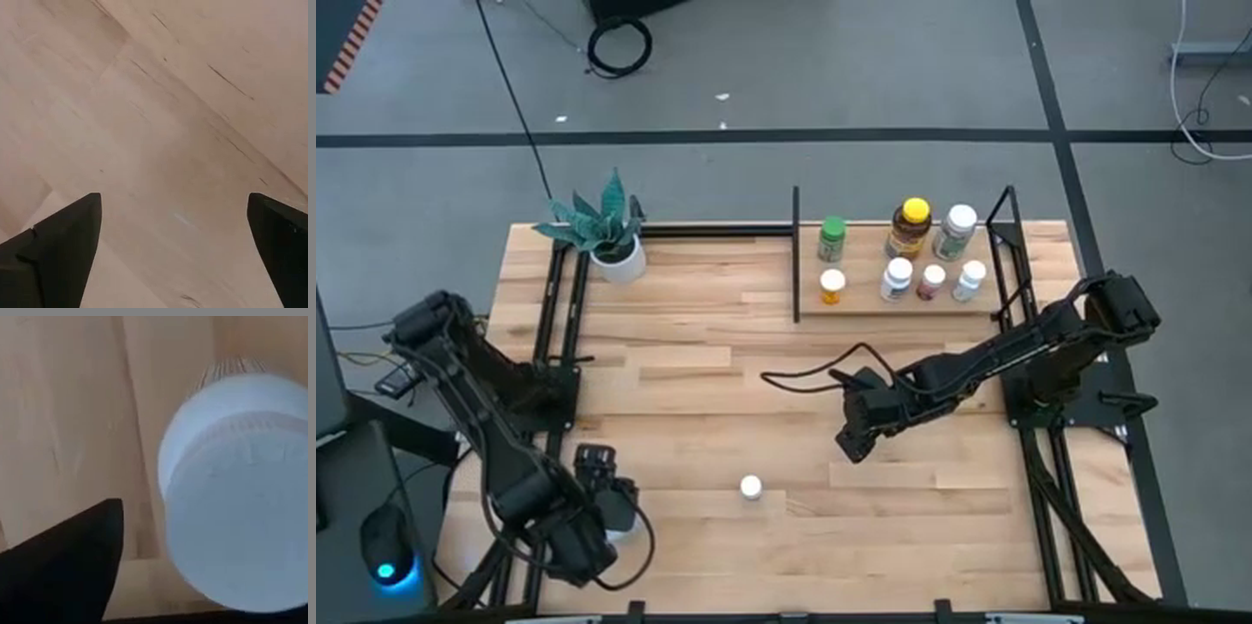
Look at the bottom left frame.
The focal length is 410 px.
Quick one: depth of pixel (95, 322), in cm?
Approx. 21.7 centimeters
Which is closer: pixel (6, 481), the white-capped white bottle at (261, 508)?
The white-capped white bottle at (261, 508)
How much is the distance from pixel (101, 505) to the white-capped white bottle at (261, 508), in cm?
Approx. 3.9 centimeters
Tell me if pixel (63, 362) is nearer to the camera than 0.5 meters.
Yep
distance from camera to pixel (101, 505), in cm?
Approx. 10.3 centimeters
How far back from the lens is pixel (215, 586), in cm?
Approx. 10.6 centimeters
